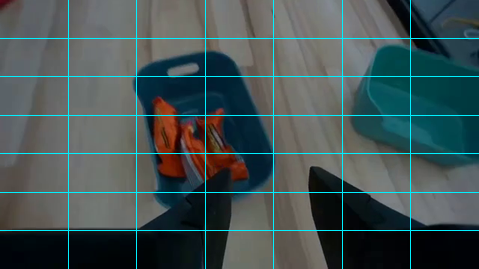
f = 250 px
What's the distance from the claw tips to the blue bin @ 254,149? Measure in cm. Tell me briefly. 13 cm.
